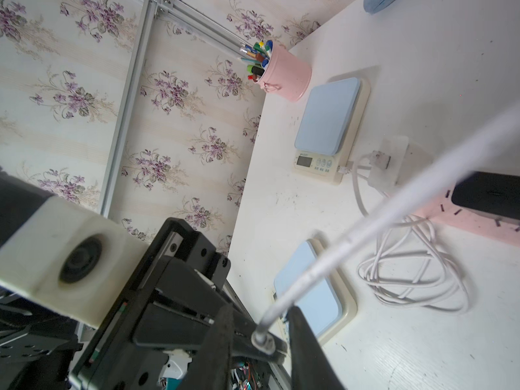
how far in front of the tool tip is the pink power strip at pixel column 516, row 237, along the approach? 8.6 centimetres
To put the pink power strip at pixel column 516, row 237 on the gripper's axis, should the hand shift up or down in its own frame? Down
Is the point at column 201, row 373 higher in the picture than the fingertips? No
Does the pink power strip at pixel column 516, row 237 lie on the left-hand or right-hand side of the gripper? Right
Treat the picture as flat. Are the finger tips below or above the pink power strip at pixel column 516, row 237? Below
